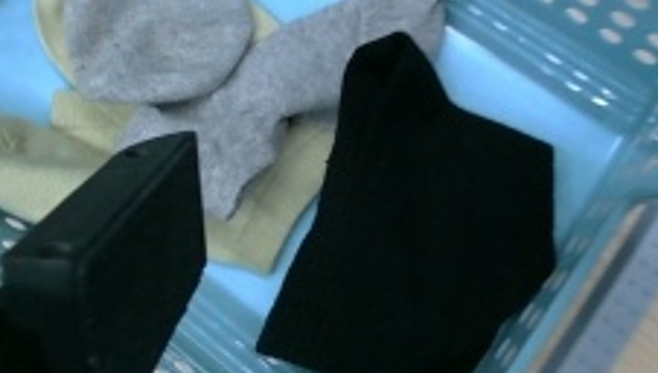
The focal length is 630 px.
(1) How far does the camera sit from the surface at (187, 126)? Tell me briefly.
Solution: Its depth is about 235 millimeters.
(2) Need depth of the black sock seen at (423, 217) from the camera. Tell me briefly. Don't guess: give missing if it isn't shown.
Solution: I'd estimate 227 millimeters.
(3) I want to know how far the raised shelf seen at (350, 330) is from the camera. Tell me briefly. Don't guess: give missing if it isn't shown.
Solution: missing
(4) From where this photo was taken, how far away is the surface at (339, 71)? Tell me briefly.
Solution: Maybe 247 millimeters.
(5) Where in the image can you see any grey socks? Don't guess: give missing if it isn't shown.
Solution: (205, 42)
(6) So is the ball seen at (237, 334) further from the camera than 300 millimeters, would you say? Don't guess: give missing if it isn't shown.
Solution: missing
